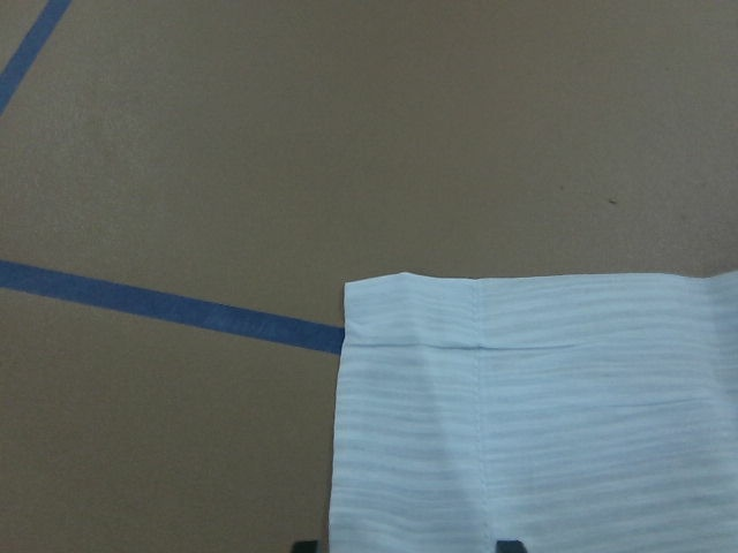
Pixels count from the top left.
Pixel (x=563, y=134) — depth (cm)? About 22.8 cm
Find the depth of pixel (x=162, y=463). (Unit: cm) About 16.7 cm
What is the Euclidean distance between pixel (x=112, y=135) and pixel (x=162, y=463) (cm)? About 13.3 cm
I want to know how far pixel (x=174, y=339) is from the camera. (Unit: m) About 0.183 m
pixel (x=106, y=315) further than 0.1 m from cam Yes
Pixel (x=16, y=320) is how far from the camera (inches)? About 7.2 in
